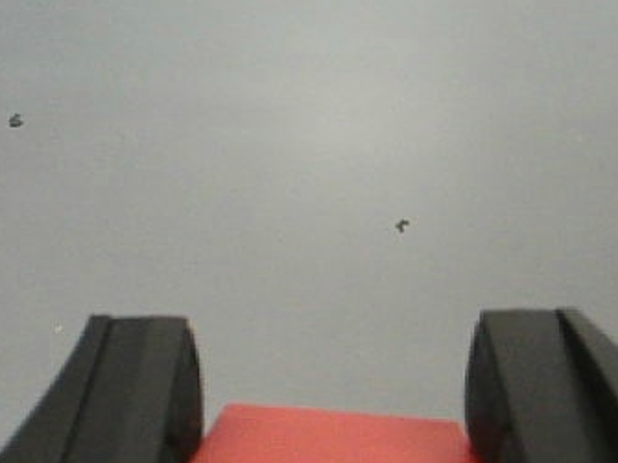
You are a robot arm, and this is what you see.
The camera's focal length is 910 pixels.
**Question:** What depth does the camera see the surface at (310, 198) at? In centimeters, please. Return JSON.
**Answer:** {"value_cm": 144.6}

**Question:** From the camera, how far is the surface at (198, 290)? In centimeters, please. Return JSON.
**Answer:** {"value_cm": 137.8}

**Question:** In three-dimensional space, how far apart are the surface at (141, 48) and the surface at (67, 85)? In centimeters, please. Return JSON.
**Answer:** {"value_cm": 15.4}

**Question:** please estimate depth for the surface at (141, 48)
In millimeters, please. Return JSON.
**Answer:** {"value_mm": 1722}

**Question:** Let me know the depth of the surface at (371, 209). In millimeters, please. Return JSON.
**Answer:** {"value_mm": 1413}

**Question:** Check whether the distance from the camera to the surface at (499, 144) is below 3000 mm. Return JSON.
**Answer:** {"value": true}

